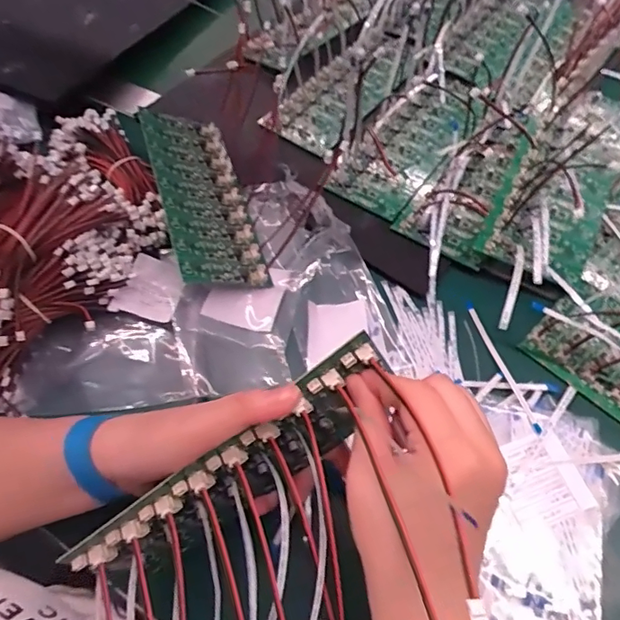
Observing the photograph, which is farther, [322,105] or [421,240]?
[322,105]

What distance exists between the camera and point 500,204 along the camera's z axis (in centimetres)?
41.9

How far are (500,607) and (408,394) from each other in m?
0.169

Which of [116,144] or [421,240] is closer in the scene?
[421,240]

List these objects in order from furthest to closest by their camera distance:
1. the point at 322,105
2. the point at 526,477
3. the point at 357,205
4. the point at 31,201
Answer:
1. the point at 322,105
2. the point at 357,205
3. the point at 31,201
4. the point at 526,477

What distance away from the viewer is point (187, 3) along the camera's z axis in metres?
0.603

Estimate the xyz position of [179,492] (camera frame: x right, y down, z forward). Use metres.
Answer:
(-0.068, 0.096, 0.265)

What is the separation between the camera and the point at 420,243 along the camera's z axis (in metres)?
0.447

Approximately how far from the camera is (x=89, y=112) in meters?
0.489

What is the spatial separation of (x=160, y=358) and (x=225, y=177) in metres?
0.184

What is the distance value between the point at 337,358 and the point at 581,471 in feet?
0.660

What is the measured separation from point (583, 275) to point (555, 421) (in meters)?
0.122

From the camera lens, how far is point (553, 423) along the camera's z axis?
35.6 centimetres

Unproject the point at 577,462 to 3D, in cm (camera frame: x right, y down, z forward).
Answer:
(18.0, 10.2, 34.1)

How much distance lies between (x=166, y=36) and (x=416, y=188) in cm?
36.8

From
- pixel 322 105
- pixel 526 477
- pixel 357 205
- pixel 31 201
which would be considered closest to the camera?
pixel 526 477

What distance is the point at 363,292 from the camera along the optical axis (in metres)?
0.424

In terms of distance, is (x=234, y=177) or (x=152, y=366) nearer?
(x=152, y=366)

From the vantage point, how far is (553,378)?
1.251ft

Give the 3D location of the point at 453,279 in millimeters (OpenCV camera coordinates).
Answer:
(123, -27, 434)

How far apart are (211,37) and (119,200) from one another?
329 millimetres

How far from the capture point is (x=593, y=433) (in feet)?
1.159

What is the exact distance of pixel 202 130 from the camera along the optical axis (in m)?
0.504
